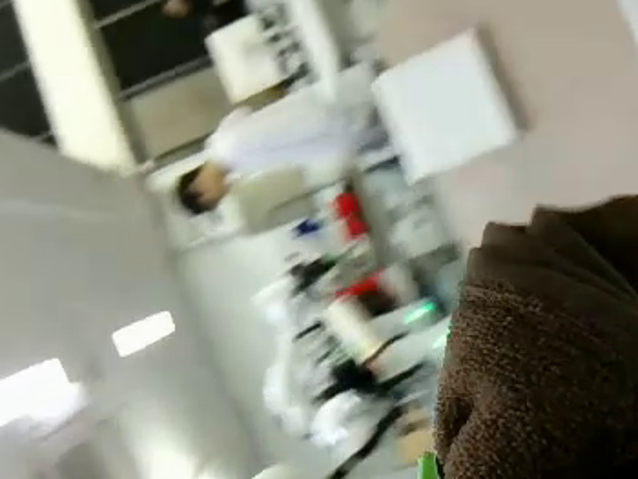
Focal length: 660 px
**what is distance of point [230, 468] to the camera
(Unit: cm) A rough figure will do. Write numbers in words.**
Five hundred fourteen centimetres

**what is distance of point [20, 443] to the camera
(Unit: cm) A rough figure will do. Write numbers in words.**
Two hundred sixty-two centimetres

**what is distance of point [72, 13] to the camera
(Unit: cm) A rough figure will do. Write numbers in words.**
Six hundred twenty-seven centimetres

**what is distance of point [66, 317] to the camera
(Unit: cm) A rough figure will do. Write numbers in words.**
Three hundred sixty-seven centimetres

